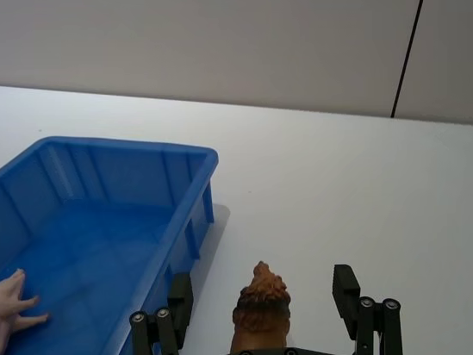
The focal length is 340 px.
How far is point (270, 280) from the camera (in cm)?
19.8
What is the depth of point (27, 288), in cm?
27.5
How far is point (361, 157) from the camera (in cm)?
42.4
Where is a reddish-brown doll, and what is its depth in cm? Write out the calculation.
Pixel: (260, 308)
Edge pixels: (236, 306), (289, 309)
Size in pixels = sqrt((289 - 236)^2 + (309 - 306)^2) = 53 px
Physical size ≈ 3.0 cm
Depth = focal length * physical size / size in pixels = 340 * 3.0 / 53 = 19.2 cm
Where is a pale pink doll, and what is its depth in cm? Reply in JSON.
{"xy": [0, 330], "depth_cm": 22.1}
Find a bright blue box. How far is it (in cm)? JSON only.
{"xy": [126, 147], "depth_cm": 31.3}
